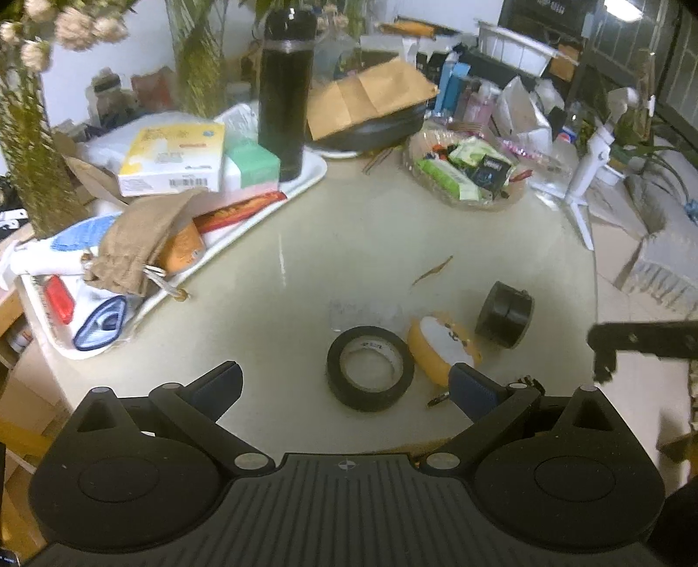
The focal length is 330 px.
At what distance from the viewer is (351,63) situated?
0.57 meters

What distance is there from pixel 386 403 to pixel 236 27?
0.97 meters

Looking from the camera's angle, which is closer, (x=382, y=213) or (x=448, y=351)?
(x=448, y=351)

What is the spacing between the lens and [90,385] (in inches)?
8.62

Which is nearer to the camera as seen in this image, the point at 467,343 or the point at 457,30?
the point at 467,343

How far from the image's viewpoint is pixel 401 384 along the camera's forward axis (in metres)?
0.25

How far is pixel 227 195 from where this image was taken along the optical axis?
1.137 feet

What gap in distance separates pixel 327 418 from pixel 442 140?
0.54m

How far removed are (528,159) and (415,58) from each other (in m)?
0.34

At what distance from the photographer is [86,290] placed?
21.8 centimetres

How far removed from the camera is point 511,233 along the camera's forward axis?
436 mm

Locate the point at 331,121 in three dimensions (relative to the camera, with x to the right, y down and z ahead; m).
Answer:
(-0.021, -0.241, 0.416)

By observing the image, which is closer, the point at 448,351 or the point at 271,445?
the point at 271,445

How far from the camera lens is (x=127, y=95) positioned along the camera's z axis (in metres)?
0.51

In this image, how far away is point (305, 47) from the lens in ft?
0.97

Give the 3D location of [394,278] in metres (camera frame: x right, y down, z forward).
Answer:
(0.052, -0.013, 0.347)

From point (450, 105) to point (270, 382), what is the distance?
71.4 cm

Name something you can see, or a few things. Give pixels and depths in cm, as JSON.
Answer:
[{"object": "tape", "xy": [370, 367], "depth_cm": 27.7}]
